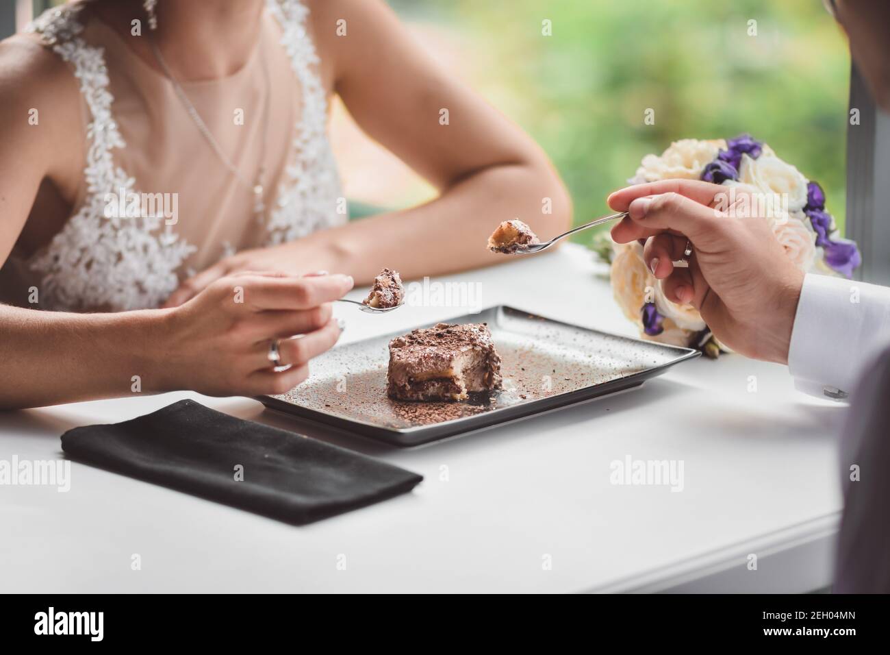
Of the spot at pixel <275, 5> and the dessert slice located at <443, 363>, which lies nearer to the camera? Reply in plain English.
Going with the dessert slice located at <443, 363>.
Tell me how far into the scene the black cloth napkin located at <248, 445> sits, measured from the camera. In mm, please. A rough figure will do. Reply in plain English.
Its depth is about 952 millimetres.
Which one's further back, the rectangular serving plate located at <524, 370> or the necklace pendant chain located at <213, 142>? Reply in plain English.
The necklace pendant chain is the farther one.
how far away is the man's spoon located at <548, 244> from the camera in this shot
In mm, please. A rough figure will do. Reply in plain English.
The man's spoon located at <548, 244> sits about 1065 millimetres away.
Identify the one closer to the camera: the spot at pixel <405, 230> or the bridal bouquet located at <748, 179>. Reply in plain English.
Going with the bridal bouquet located at <748, 179>.
